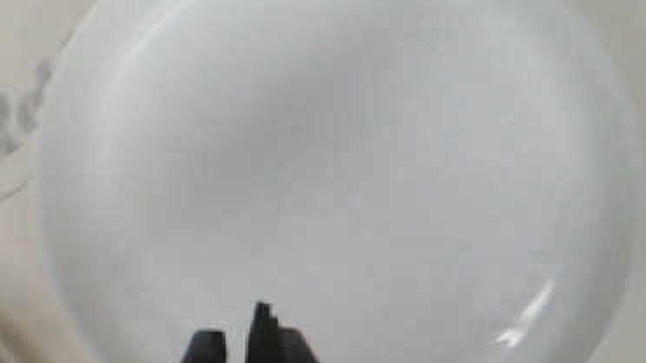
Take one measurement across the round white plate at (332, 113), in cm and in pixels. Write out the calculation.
Physical size ≈ 18.4 cm
Opposite edges: (50, 95), (634, 241)
Apparent size = √((634 − 50)² + (241 − 95)²) = 602 px
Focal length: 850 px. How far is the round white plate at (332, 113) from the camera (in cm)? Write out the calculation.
Depth = focal length × physical size / apparent size = 850 × 18.4 / 602 = 26.0 cm
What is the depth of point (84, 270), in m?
0.29
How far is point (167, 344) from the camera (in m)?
0.28
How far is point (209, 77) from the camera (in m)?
0.28
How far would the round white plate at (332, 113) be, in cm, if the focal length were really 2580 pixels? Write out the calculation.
Depth = focal length × physical size / apparent size = 2580 × 18.4 / 602 = 78.9 cm
